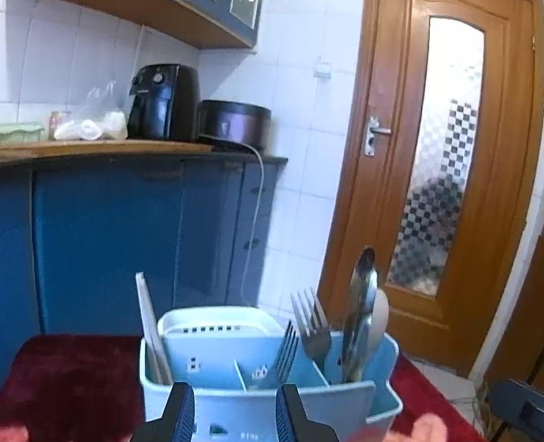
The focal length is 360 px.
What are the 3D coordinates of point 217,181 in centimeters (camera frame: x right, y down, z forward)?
(-17.1, -13.0, 113.6)

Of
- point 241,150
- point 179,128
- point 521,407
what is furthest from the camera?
point 241,150

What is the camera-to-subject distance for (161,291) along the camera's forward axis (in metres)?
0.948

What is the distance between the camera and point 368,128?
59.09 inches

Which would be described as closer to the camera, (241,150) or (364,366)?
(364,366)

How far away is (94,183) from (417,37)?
4.757ft

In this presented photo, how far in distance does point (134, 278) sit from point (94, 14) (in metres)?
0.995

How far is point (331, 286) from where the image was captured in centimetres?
165.7

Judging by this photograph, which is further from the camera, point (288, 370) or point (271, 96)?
point (271, 96)

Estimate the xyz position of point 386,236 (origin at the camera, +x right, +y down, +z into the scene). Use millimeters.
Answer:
(513, 55, 1543)

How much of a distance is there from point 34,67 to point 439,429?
4.322 ft

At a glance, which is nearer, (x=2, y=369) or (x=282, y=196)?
(x=2, y=369)

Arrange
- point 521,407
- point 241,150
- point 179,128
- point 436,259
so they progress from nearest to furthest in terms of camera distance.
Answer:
point 521,407 → point 179,128 → point 241,150 → point 436,259

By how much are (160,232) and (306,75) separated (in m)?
1.072

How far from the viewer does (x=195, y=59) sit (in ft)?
5.497

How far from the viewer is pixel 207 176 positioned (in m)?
1.060

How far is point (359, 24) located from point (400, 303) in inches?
51.38

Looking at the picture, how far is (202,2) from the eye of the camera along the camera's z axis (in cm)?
111.9

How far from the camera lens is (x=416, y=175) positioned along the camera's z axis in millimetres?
1468

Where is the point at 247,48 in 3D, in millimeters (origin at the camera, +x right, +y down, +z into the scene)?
(-100, -863, 1614)

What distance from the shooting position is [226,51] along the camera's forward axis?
1.660 metres

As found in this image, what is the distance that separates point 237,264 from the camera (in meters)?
1.422

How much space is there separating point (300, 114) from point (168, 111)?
0.696 m
